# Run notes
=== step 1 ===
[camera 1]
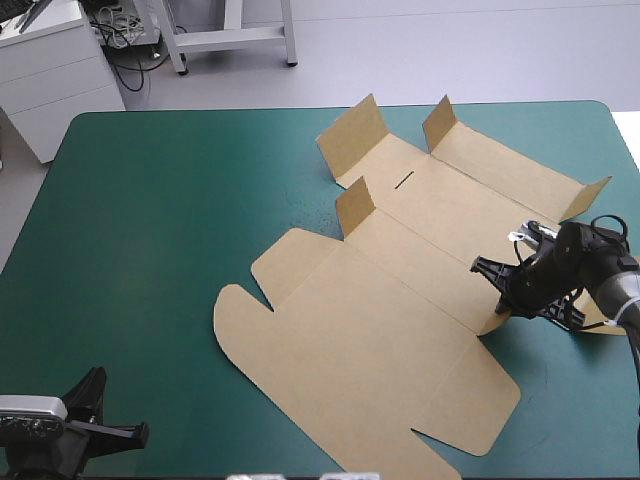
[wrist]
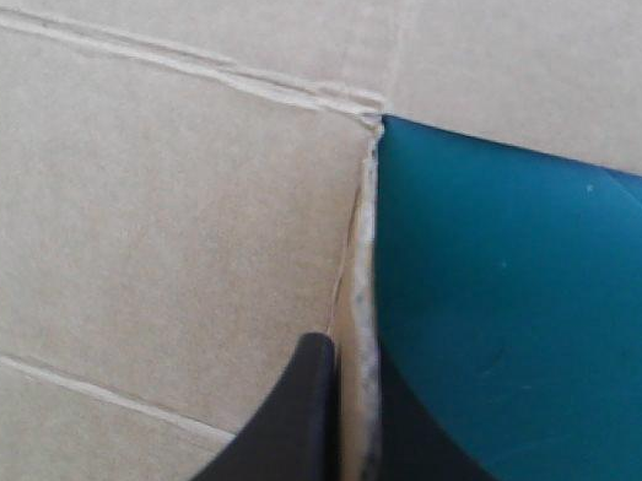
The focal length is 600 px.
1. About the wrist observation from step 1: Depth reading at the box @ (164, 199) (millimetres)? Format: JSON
{"value_mm": 150}
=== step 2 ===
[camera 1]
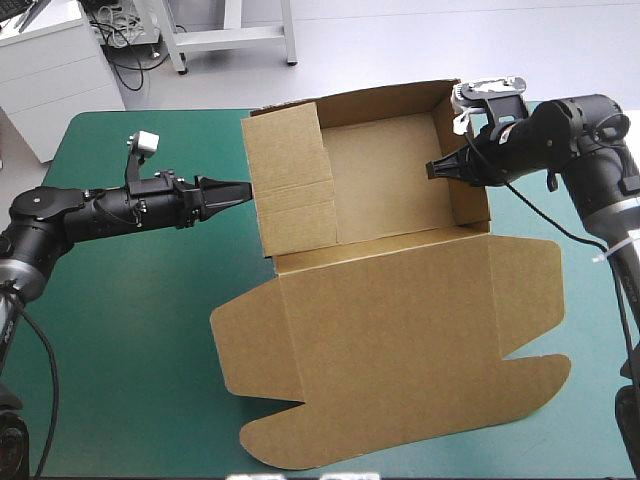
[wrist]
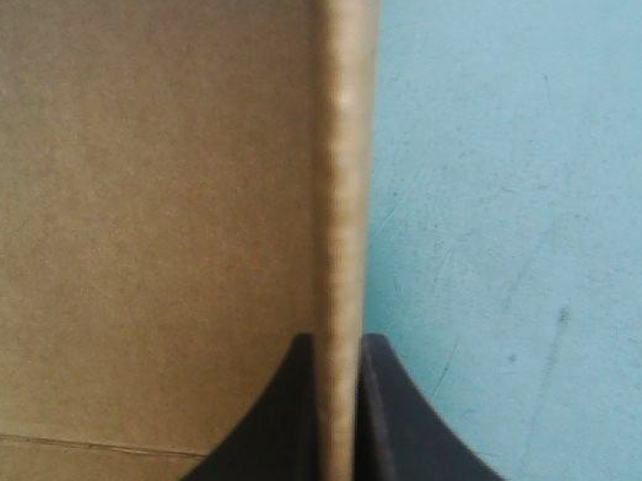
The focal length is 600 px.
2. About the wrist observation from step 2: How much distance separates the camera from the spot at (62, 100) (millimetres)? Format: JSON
{"value_mm": 171}
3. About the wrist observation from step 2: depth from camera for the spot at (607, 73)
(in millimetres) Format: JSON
{"value_mm": 367}
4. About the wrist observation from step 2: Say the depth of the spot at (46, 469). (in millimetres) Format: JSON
{"value_mm": 211}
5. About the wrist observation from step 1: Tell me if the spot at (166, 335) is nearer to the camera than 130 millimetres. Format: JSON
{"value": false}
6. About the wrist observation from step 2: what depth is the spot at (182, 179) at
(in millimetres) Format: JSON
{"value_mm": 177}
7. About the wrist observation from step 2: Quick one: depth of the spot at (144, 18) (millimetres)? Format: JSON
{"value_mm": 163}
